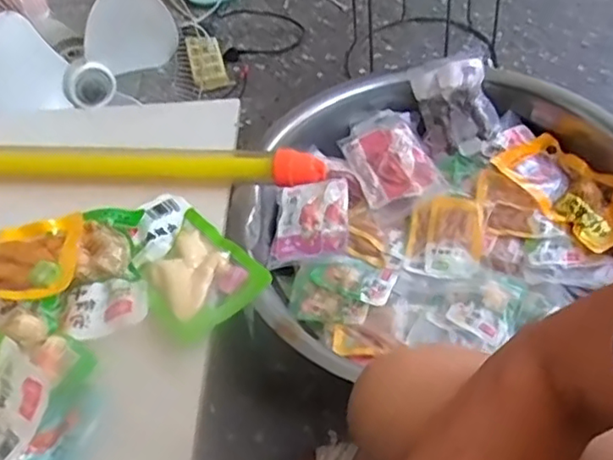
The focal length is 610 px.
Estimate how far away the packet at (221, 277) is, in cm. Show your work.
Opposite edges: (181, 211), (261, 293)
Physical size: about 8.9 cm
Size in pixels = sqrt((261 - 181)^2 + (293 - 211)^2) = 115 px
Depth = focal length * physical size / size in pixels = 610 * 8.9 / 115 = 47.2 cm
